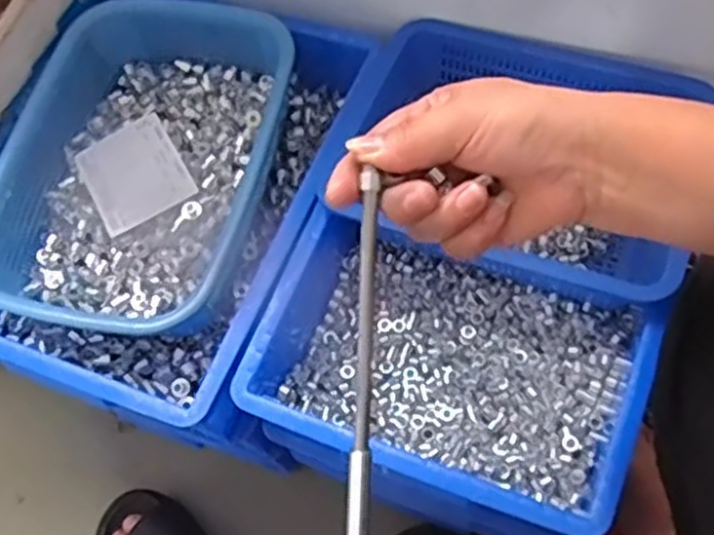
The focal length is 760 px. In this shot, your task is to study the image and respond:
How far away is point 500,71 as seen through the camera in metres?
0.728

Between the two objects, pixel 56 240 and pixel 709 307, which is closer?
pixel 709 307

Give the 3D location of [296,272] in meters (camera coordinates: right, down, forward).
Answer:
(-0.053, 0.004, 0.658)

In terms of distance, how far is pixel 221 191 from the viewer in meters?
0.725

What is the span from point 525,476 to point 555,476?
0.024 metres

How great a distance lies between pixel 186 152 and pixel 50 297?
0.616ft

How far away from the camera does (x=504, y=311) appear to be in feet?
2.236

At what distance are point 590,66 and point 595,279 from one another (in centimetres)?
21.7

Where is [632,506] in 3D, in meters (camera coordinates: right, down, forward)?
(0.232, 0.201, 0.626)

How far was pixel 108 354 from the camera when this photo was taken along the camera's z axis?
722mm

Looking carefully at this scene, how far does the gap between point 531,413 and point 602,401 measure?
59mm

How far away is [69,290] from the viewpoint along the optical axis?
71.4 centimetres

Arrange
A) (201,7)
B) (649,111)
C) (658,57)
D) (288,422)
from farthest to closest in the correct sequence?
1. (201,7)
2. (658,57)
3. (288,422)
4. (649,111)

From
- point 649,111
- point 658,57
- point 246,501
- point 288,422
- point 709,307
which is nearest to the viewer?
point 649,111

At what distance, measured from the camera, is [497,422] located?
0.640m

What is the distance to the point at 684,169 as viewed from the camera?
1.099 ft

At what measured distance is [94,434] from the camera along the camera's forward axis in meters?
0.963

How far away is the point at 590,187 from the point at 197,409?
0.381 metres

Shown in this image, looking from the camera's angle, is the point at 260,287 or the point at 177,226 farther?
the point at 177,226

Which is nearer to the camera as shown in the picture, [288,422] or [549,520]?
[549,520]

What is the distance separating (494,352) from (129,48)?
0.494 metres

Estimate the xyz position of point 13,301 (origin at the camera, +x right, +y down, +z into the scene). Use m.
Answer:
(-0.292, 0.029, 0.657)

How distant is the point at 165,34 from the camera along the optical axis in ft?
2.622
